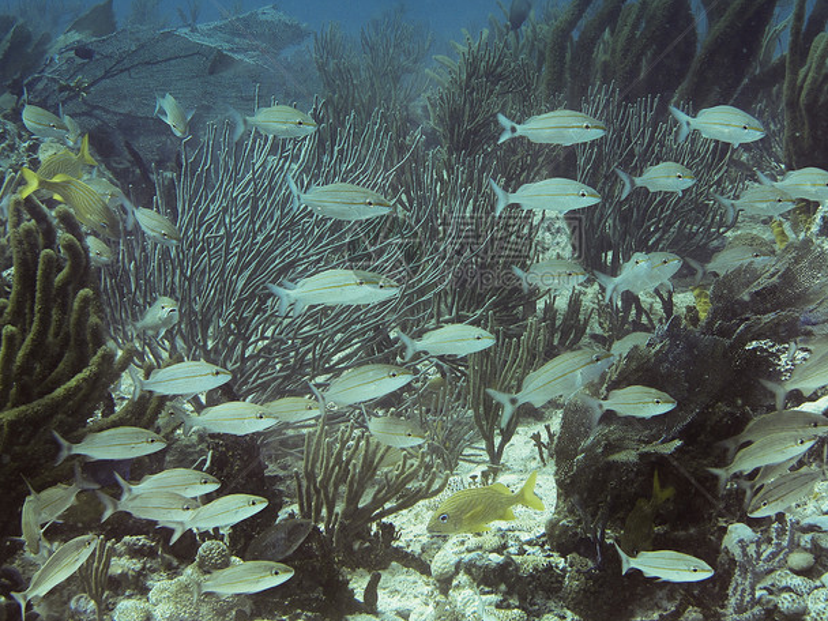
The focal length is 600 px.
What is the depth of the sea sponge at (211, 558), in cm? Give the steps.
Edge pixels: (195, 556), (231, 556)
Actual size: about 16.1 cm
Size in pixels = 231 - 195 = 36 px
Depth = focal length * actual size / size in pixels = 600 * 16.1 / 36 = 268.3 cm
